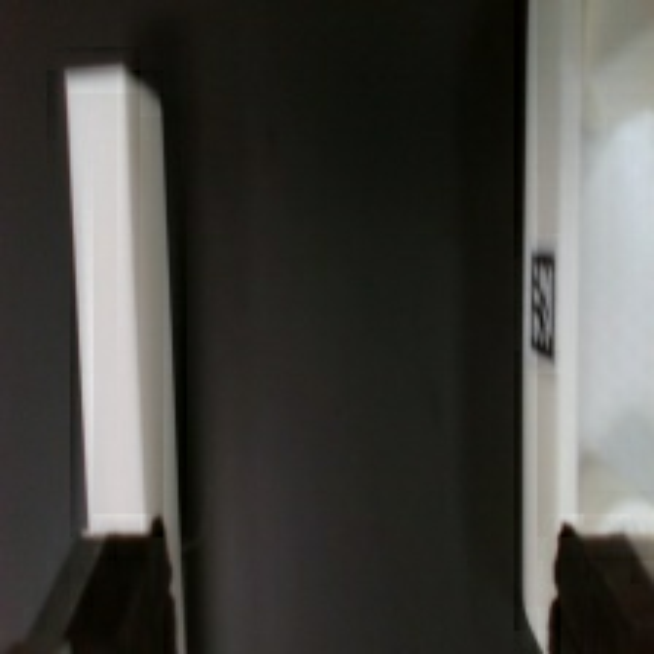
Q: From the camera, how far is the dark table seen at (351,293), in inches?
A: 7.2
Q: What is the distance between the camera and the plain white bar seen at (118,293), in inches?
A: 6.1
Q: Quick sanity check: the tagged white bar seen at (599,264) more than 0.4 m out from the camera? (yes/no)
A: no
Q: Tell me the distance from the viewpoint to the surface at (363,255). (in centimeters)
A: 18.3
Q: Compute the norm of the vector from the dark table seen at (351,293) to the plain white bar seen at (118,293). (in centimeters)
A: 8.5
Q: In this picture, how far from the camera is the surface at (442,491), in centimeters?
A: 18.6
